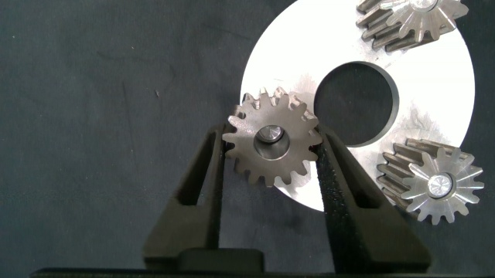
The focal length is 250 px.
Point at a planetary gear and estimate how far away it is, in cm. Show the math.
Location: (428, 184)
Endpoints: (420, 220), (439, 144)
Size in pixels = √((439 − 420)² + (220 − 144)²) = 78 px
Actual size ≈ 4.1 cm
Distance = focal length × actual size / size in pixels = 250 × 4.1 / 78 = 13.1 cm
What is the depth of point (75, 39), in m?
0.153
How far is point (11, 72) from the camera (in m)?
0.157
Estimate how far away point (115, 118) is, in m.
0.160
